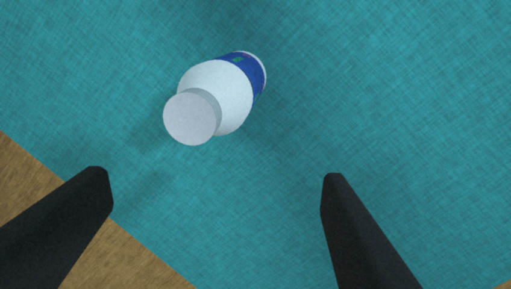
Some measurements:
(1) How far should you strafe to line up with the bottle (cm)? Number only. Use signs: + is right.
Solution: -1.2
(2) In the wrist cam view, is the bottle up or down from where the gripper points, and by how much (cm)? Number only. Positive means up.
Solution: 0.7
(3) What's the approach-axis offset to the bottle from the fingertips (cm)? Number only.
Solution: 8.6
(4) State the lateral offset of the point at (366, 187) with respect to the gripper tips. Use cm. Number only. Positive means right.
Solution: 12.9
